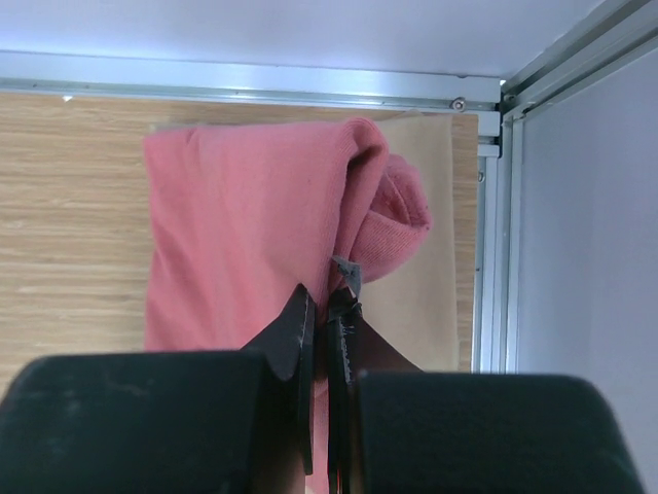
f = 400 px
So how far away from us is the point at (135, 382) in this picture in centimeters?
The point at (135, 382) sits about 3.3cm away.
Checking: how far is the metal frame rail located at (491, 226) from the point at (367, 68) in centimeters?
About 17.4cm.
Depth to the tan sheet located at (442, 298), please. (Unit: centimeters)
Approximately 30.0cm.
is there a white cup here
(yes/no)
no
